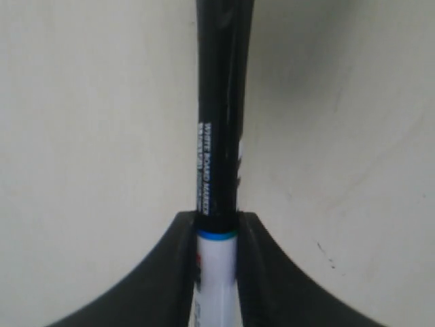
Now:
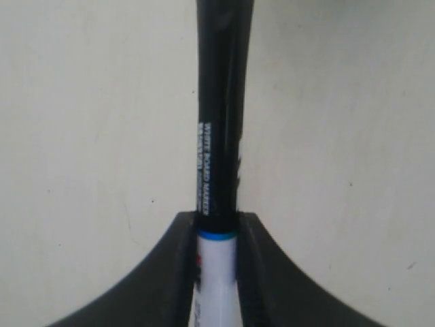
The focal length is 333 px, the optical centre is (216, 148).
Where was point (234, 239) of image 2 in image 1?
moved
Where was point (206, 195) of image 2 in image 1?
moved
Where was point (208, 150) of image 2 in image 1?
moved
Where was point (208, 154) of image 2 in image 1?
moved
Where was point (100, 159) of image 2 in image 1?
out of view
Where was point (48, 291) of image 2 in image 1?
out of view
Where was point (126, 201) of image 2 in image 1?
out of view
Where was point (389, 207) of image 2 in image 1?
out of view
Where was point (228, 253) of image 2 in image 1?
moved
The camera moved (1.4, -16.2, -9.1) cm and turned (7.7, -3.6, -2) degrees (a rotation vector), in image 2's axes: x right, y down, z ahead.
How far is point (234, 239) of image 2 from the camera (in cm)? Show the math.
Same point in image 1: it moved, so can't triangulate
Depth ≈ 10.3 cm
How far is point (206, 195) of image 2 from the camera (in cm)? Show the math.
Same point in image 1: it moved, so can't triangulate
Depth ≈ 9.9 cm
